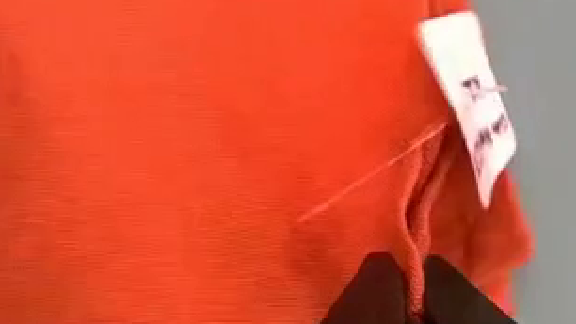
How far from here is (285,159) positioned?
0.145 metres

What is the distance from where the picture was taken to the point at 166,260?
0.471 ft

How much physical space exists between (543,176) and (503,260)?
0.98 inches

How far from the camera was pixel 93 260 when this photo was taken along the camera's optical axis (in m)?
0.145

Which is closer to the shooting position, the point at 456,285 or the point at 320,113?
the point at 456,285

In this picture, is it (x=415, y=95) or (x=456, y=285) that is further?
(x=415, y=95)

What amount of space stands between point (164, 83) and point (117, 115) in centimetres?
1.4

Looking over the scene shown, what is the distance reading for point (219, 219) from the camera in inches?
5.70

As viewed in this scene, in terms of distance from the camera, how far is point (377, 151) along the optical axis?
14.0cm

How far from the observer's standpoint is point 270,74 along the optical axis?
0.490 ft

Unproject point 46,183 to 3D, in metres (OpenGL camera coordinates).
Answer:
(-0.056, -0.005, -0.149)

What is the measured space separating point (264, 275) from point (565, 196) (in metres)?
0.076

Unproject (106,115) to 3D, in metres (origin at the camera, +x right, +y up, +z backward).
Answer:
(-0.043, 0.011, -0.151)

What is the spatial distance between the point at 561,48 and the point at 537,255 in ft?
0.171

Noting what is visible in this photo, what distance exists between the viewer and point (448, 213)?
0.451ft

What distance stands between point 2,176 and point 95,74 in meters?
0.032

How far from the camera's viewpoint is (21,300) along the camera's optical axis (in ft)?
0.474

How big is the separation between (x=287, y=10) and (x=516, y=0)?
2.27 inches

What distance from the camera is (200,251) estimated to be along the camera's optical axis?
0.144 m

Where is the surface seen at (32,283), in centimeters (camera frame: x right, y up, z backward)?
(-5.8, -2.8, -14.5)

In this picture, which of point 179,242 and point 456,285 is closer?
point 456,285
